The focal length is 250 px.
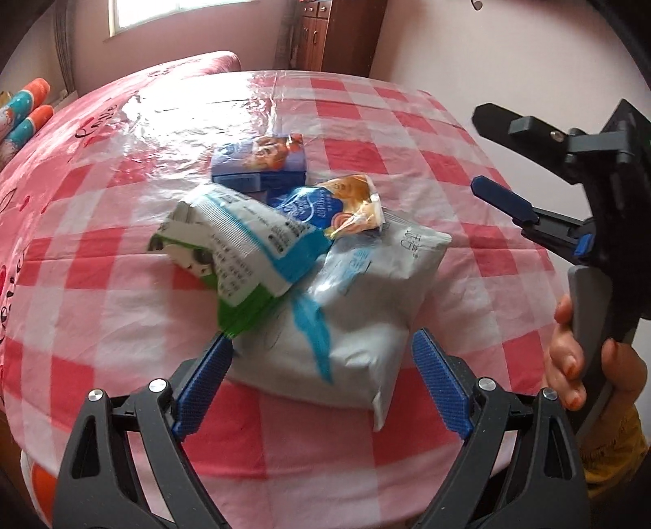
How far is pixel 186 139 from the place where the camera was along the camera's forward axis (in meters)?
0.218

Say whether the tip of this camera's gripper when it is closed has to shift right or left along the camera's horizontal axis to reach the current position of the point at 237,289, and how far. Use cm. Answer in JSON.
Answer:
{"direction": "left", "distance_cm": 3.8}

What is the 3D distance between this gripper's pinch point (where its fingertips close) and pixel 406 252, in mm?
66

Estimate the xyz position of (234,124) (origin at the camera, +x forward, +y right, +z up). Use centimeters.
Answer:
(23.8, -9.9, 16.0)

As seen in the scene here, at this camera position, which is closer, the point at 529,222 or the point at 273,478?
the point at 273,478

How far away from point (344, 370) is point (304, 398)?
0.029 metres

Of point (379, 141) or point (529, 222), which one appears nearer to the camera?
point (529, 222)

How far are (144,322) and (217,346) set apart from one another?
70mm

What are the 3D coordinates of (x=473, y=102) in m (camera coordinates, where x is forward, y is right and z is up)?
(0.585, 0.509, 0.544)

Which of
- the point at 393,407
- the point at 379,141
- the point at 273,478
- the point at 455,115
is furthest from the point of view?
the point at 455,115

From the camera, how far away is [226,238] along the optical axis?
0.112 meters

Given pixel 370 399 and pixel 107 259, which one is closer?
pixel 370 399

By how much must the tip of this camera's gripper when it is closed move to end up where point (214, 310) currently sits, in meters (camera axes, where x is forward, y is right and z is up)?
(0.004, -0.062, 0.008)

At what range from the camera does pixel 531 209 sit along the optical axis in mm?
138

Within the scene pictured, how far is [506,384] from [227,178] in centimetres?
25.5

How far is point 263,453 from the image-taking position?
9.9cm

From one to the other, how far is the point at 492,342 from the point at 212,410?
7.35 inches

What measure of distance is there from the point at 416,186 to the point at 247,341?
0.196 meters

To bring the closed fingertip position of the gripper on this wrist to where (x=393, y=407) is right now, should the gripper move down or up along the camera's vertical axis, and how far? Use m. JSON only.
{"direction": "down", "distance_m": 0.044}

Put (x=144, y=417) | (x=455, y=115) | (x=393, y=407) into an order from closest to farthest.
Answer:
(x=144, y=417) < (x=393, y=407) < (x=455, y=115)

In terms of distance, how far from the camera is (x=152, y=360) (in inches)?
4.44

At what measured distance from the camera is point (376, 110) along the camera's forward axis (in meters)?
0.301

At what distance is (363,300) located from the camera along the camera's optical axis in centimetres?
12.0

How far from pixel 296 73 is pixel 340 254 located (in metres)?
0.414

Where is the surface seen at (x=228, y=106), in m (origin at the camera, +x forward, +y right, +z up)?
(0.263, -0.122, 0.209)

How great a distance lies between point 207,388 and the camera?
8.1 centimetres

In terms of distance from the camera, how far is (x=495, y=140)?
7.6cm
